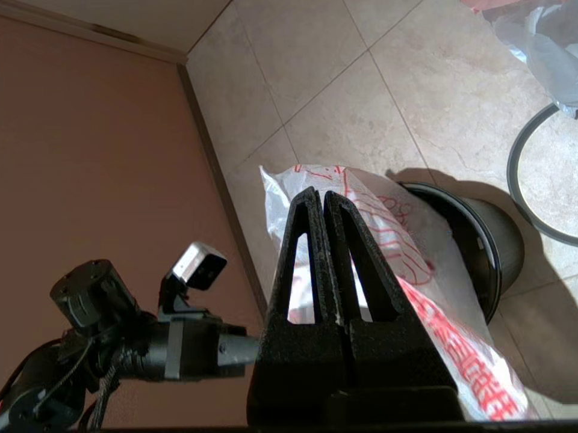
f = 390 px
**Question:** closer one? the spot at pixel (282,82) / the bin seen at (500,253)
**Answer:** the bin seen at (500,253)

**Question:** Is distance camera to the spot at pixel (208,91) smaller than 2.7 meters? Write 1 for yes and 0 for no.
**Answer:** 1

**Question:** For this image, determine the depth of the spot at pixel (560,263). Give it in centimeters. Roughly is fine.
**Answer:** about 66 centimeters

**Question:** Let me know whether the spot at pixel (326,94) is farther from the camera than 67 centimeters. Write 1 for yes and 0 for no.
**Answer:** 1

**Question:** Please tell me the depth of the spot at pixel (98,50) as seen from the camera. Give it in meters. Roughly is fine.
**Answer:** about 1.18 meters

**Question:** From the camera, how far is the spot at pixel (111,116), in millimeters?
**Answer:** about 1099 millimeters

